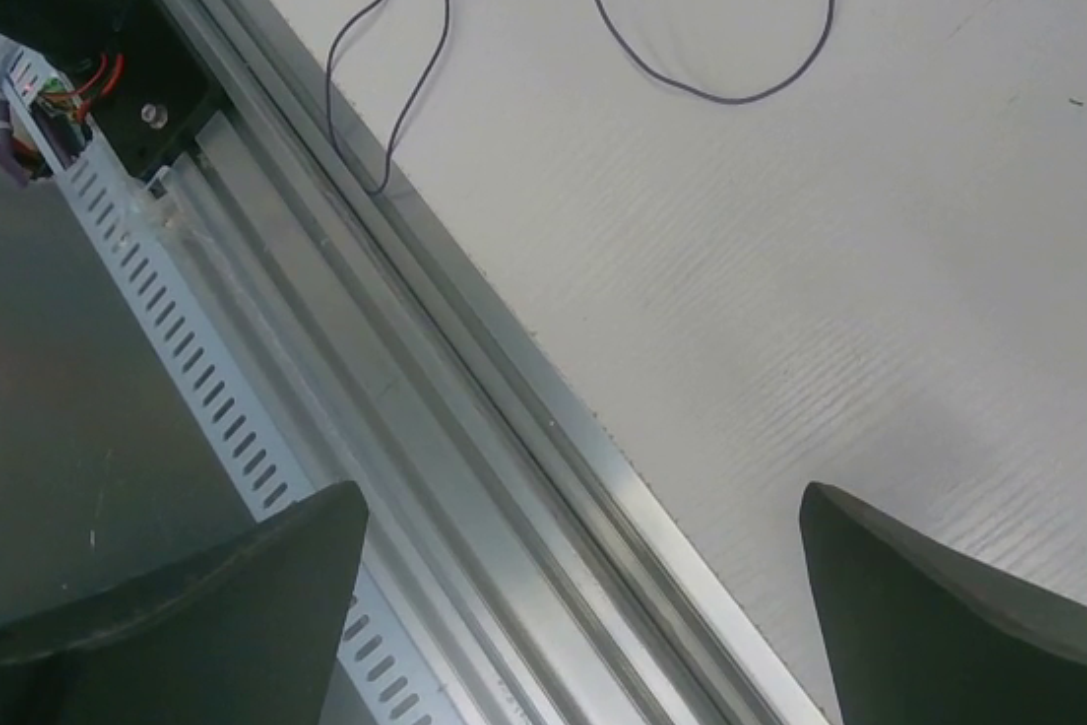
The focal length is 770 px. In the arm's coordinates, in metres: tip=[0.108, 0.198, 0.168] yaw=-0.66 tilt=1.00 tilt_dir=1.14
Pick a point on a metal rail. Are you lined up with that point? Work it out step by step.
Metal rail: pixel (463, 410)
Going straight down, the gripper lands at: (721, 495)
Error right in the picture ≈ -0.114 m
Error up in the picture ≈ 0.037 m
Picture right, in the arm's axes = (cos(yaw), sin(yaw)) = (cos(-0.66), sin(-0.66)) = (0.790, -0.613)
Picture up, in the arm's axes = (-sin(yaw), cos(yaw)) = (0.613, 0.790)
Move = error right × picture right + error up × picture up = -0.114 × (0.790, -0.613) + 0.037 × (0.613, 0.790) = (-0.067, 0.099) m
Target = tip + move = (0.108, 0.198) + (-0.067, 0.099) = (0.041, 0.297) m
Distance to move = √((-0.067)² + 0.099²) = 0.120 m
Lined up (within 0.02 m)? 0.120 ≥ 0.02, so no
